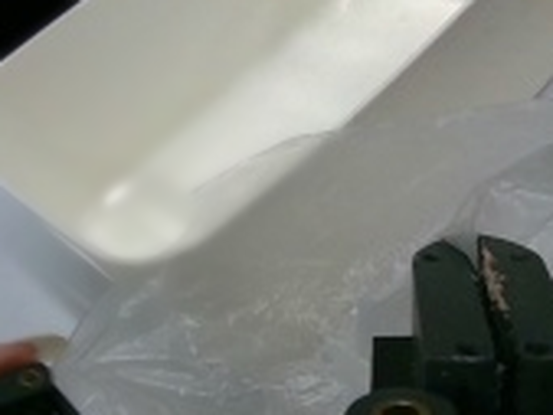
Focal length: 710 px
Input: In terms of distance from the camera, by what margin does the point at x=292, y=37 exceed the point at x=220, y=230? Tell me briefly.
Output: Roughly 23.0 centimetres.
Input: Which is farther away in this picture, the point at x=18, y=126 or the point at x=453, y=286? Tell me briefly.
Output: The farther one is the point at x=18, y=126.
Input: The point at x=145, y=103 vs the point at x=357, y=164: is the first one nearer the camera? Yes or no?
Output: no
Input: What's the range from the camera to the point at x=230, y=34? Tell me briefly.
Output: It's 44.7 centimetres away.
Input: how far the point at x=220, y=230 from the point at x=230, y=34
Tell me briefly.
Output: I get 23.8 centimetres.
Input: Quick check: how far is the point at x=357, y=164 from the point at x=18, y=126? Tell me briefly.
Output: Best guess: 19.9 centimetres.
